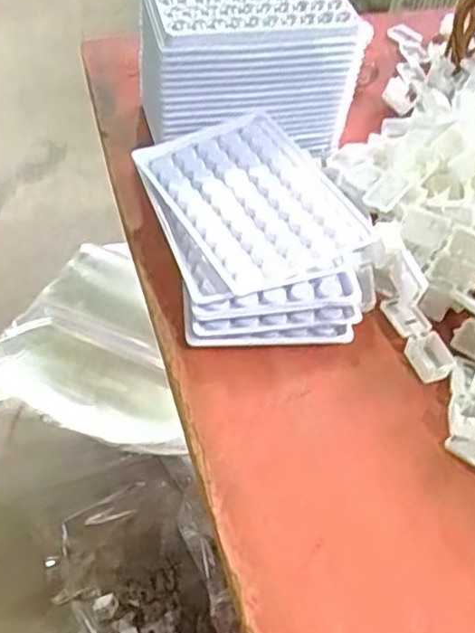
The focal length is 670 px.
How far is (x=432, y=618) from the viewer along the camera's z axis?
0.923 ft

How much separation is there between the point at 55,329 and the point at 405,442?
58.5cm

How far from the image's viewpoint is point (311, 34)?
0.416 m

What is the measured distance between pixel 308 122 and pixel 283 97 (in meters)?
0.030

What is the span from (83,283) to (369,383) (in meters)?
0.560

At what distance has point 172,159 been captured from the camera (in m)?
0.416

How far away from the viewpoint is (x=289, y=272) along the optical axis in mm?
365

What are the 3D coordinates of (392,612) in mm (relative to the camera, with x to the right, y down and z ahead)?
(67, 129, 281)

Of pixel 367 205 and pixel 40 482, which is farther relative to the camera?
pixel 40 482

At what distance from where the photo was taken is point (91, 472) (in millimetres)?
755

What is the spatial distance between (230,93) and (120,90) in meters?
0.134

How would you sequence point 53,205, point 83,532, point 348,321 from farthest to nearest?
point 53,205, point 83,532, point 348,321

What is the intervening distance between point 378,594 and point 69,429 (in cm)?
50.3

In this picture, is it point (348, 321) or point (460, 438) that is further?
point (348, 321)

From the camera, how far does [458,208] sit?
39.7 centimetres

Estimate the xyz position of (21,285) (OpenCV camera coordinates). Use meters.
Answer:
(-0.359, -0.051, 1.107)

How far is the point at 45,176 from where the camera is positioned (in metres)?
1.251

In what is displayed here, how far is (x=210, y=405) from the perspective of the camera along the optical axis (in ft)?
1.135

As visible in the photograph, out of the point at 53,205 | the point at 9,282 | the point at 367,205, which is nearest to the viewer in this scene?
the point at 367,205

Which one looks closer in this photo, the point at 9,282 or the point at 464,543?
the point at 464,543

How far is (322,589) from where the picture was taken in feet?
0.937

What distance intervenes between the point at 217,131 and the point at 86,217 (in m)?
0.826

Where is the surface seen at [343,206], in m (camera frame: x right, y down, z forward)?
(0.061, -0.063, 0.393)
